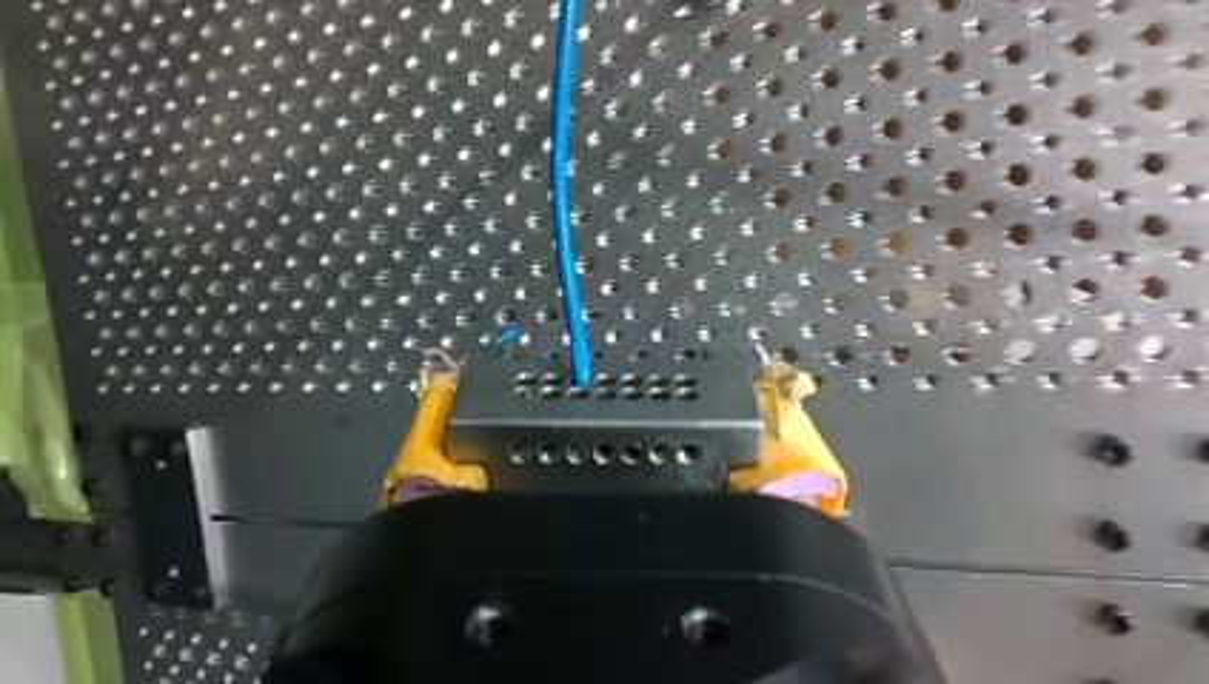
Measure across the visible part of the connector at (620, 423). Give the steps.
Real span ≈ 4.2 cm
Edge pixels: (451, 431), (759, 417)
Apparent span = √((759 - 451)² + (431 - 417)²) = 308 px
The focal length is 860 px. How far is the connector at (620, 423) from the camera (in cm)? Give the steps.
Depth = focal length × real span / apparent span = 860 × 4.2 / 308 = 11.7 cm
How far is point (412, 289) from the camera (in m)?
0.411
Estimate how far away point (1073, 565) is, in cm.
32.1
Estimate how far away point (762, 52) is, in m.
0.333
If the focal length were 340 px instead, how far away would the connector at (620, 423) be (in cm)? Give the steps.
Depth = focal length × real span / apparent span = 340 × 4.2 / 308 = 4.6 cm
